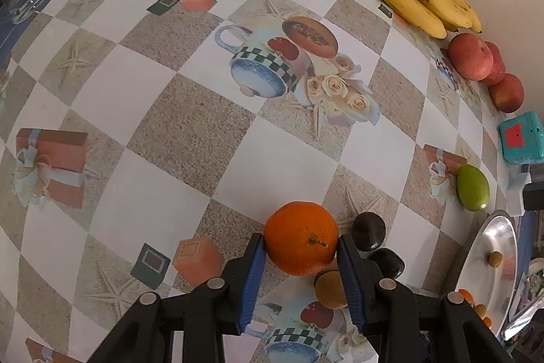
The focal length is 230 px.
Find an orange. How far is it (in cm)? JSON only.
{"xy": [302, 232], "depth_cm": 10.6}
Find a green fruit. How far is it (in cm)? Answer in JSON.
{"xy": [472, 183], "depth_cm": 19.0}
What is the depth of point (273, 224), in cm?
11.2
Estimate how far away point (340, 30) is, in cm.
18.2
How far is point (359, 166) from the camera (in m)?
0.170
